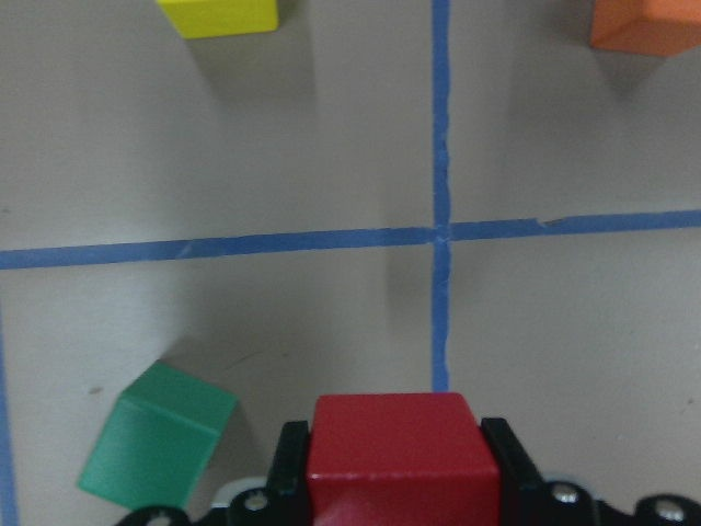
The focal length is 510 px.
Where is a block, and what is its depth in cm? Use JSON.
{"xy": [398, 459], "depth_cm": 12.6}
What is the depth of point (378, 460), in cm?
12.6
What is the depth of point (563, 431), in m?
0.300
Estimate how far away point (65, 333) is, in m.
0.270
